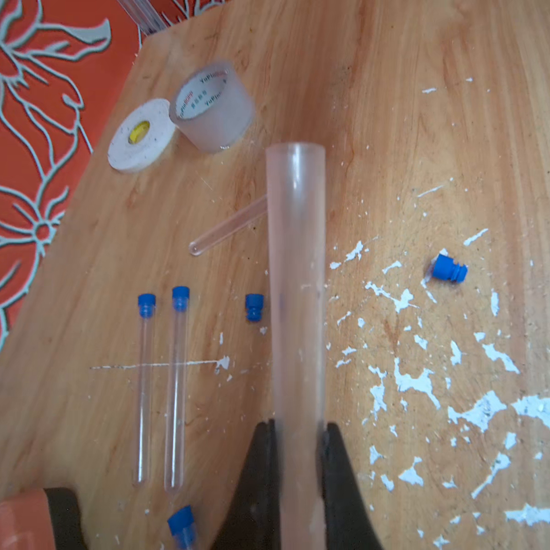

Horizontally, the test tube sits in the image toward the left.
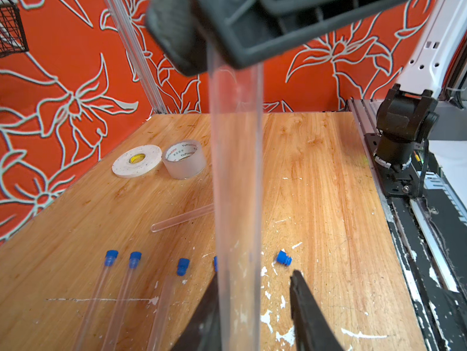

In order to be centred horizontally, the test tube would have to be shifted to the right.
